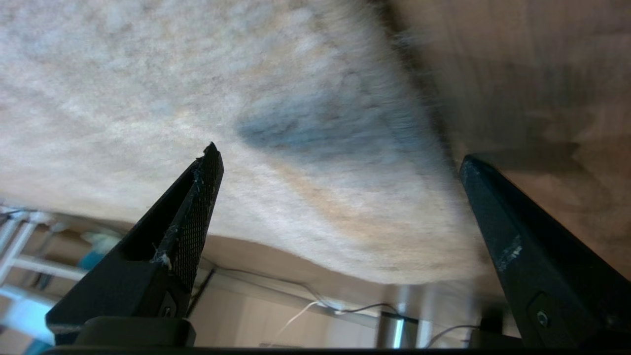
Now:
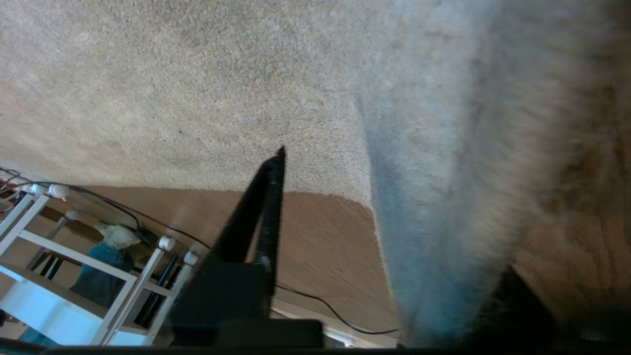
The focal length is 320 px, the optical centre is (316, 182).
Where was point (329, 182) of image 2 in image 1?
[277, 243]
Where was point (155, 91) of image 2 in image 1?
[126, 189]
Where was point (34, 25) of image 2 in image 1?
[18, 152]
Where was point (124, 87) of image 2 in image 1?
[99, 184]
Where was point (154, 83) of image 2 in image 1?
[124, 186]
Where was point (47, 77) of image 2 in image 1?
[29, 169]
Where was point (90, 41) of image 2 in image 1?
[68, 165]
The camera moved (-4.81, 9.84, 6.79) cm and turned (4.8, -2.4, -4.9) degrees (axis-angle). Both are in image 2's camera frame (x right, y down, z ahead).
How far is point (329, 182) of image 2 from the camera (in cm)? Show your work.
Same point in image 1: (277, 243)
Lens distortion: small
With the camera's turn undone = (277, 243) rotated by (-4.8, 2.4, 4.9) degrees = (284, 268)
Disparity in y = 268 - 182 = 86 px
Pixels from centre = 268 - 182 = 86 px
Depth = (focal length * move down - pixels from centre * move ahead) / disparity = (320 * 9.84 - 86 * 6.79) / 86 = (3148.8 - 583.94) / 86 = 2564.86 / 86 = 29.8 cm
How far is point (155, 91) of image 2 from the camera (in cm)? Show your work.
Same point in image 1: (126, 189)
Lens distortion: small
With the camera's turn undone = (126, 189) rotated by (-4.8, 2.4, 4.9) degrees = (142, 200)
Disparity in y = 200 - 91 = 109 px
Pixels from centre = 200 - 182 = 18 px
Depth = (focal length * move down - pixels from centre * move ahead) / disparity = (320 * 9.84 - 18 * 6.79) / 109 = (3148.8 - 122.22) / 109 = 3026.58 / 109 = 27.8 cm
